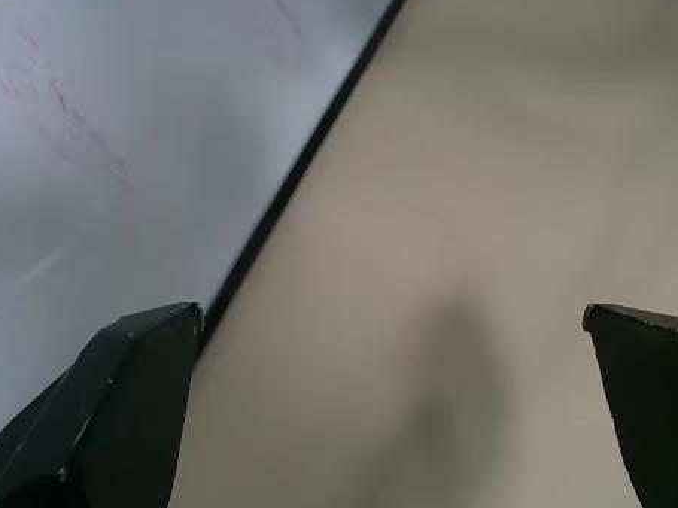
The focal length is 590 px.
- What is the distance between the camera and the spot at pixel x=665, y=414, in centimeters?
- 7.8 centimeters
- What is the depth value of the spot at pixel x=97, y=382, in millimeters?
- 68 millimeters
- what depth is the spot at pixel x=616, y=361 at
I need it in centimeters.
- 9.4 centimeters
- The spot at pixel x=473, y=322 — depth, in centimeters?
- 16.3 centimeters
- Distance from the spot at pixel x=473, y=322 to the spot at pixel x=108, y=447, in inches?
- 4.6 inches
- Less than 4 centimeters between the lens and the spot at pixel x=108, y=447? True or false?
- False
